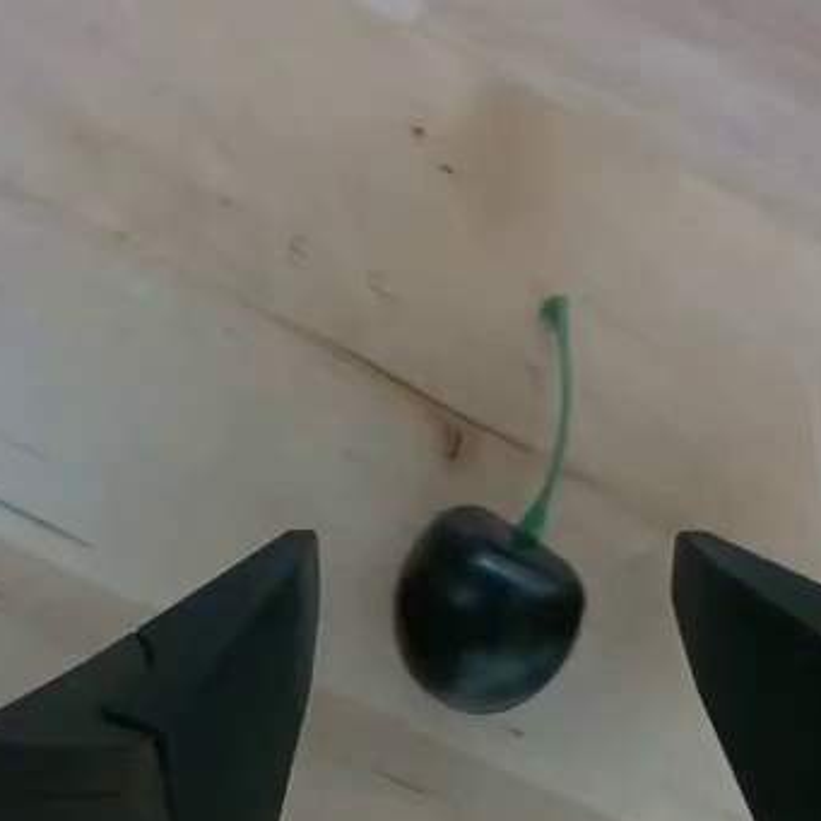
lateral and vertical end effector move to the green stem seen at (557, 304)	0.6 centimeters to the right; 3.3 centimeters up
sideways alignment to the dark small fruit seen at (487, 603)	0.5 centimeters to the left
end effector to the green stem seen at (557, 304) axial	1.4 centimeters
